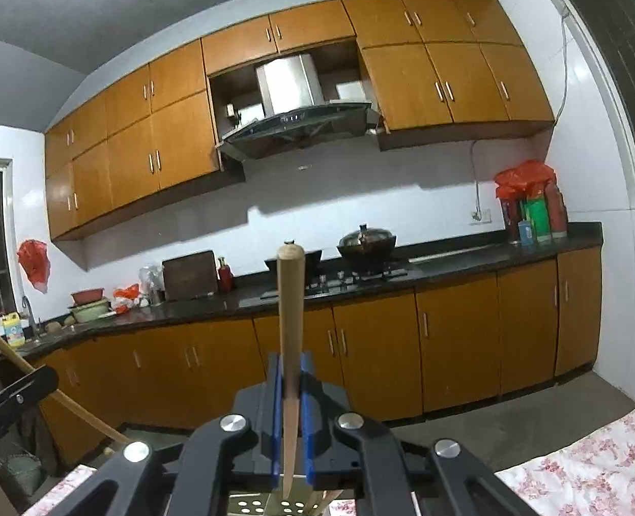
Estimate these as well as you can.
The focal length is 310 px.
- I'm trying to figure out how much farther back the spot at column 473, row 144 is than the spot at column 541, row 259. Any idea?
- 54cm
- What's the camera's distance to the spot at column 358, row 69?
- 181cm
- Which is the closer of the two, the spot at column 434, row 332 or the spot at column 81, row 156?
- The spot at column 434, row 332
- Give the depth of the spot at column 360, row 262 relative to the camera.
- 162cm
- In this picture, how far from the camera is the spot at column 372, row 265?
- 162cm
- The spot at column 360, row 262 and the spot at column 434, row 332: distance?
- 52cm
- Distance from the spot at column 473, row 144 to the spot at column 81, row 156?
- 274cm
